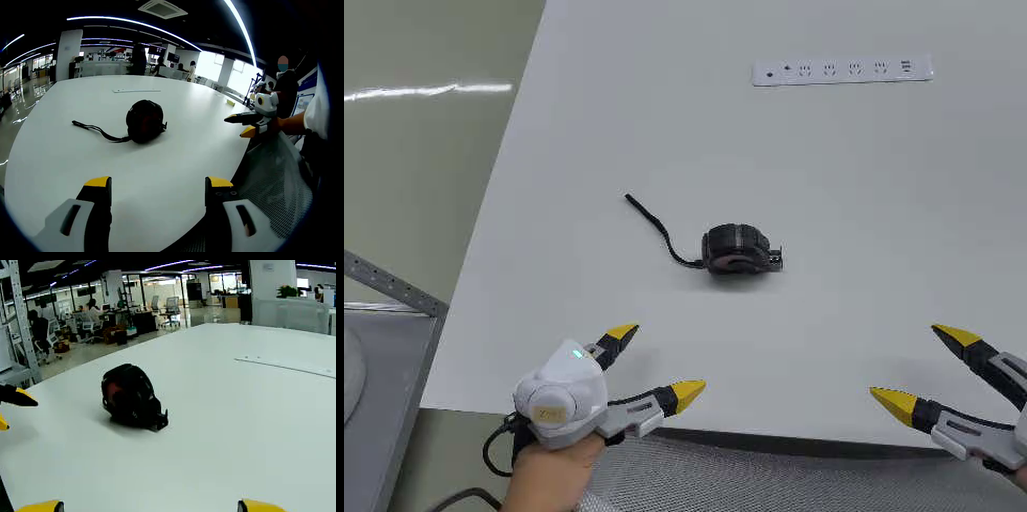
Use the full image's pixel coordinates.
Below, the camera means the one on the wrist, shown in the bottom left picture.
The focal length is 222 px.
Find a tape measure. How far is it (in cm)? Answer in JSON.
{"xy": [131, 396], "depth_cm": 30.4}
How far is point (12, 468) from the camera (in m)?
0.266
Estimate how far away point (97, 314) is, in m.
5.006
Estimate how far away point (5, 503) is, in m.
0.228
